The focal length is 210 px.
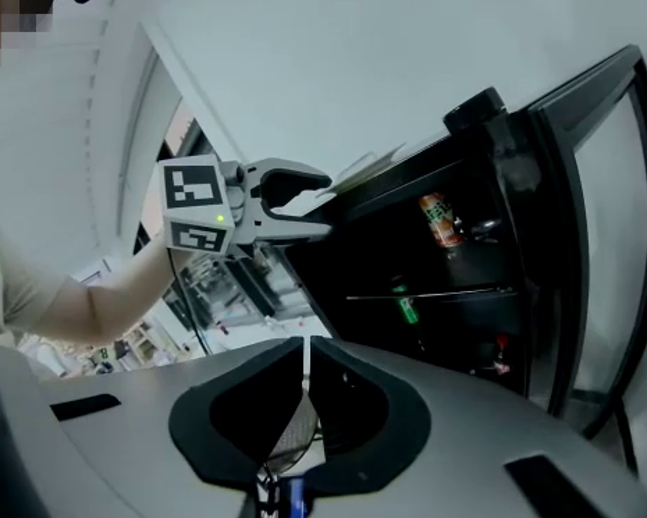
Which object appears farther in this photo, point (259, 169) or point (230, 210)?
point (259, 169)

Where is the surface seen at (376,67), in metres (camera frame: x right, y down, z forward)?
(0.143, -0.465, 0.395)

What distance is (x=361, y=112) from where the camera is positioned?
475 mm

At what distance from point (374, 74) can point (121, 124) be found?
2.081 meters

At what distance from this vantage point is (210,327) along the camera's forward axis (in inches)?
99.22

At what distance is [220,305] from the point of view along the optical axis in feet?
7.603

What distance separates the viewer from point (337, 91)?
46.5cm

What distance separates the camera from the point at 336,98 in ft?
1.566

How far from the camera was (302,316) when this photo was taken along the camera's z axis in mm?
1438

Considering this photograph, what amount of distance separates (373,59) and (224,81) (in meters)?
0.541

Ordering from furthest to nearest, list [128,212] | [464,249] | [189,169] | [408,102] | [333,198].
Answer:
[128,212]
[408,102]
[464,249]
[333,198]
[189,169]

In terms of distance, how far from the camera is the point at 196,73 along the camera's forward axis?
57.3 cm

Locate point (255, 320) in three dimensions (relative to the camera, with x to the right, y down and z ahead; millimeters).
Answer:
(-620, 583, 1864)

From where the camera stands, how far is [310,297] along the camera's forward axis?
39.7 cm

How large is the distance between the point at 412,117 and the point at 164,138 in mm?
1656

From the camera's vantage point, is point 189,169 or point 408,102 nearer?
point 189,169

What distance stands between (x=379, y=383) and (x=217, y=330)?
8.543ft

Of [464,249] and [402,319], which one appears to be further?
[402,319]

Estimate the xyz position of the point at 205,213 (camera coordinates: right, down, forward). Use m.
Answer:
(-0.102, -0.038, 0.162)

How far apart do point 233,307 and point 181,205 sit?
7.543 feet

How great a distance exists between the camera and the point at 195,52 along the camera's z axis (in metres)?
0.518

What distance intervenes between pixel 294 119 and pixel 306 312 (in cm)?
119.4

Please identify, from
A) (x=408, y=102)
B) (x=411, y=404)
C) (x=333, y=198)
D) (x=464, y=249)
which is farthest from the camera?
(x=408, y=102)
